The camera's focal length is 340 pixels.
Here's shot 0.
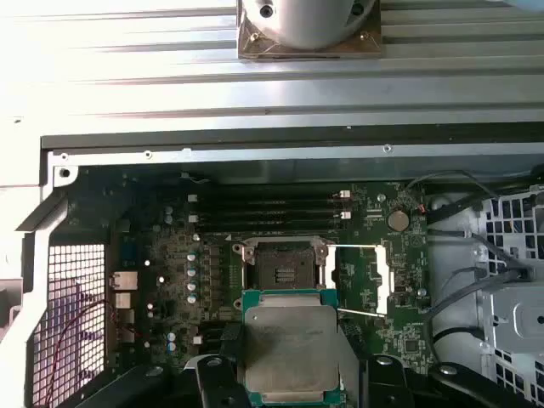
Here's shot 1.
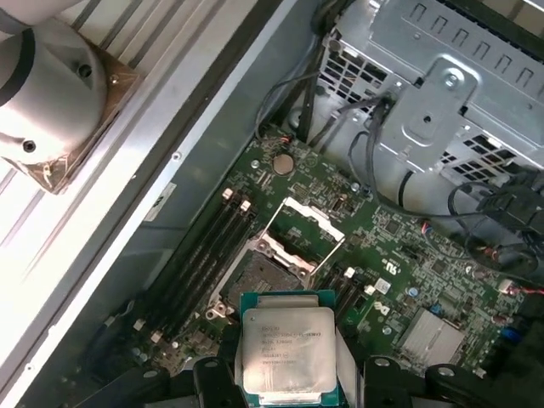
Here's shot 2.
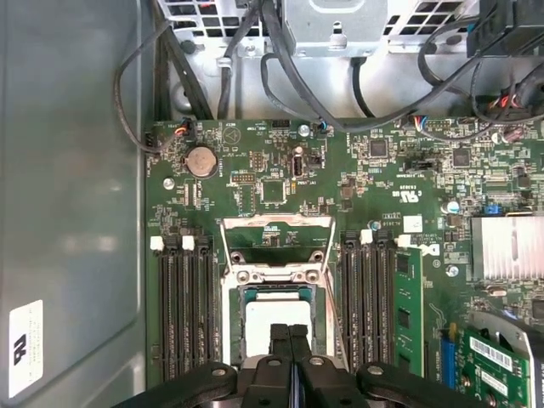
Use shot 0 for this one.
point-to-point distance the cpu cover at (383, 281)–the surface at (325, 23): 0.26 meters
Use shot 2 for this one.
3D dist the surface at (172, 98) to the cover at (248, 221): 0.11 meters
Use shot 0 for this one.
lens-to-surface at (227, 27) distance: 0.38 meters
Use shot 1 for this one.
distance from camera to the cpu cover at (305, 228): 0.33 meters
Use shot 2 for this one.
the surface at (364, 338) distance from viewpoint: 0.23 meters
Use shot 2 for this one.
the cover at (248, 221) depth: 0.23 meters
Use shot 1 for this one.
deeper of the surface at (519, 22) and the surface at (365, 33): the surface at (519, 22)
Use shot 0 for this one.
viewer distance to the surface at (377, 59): 0.37 meters
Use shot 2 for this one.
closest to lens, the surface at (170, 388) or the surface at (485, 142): the surface at (170, 388)
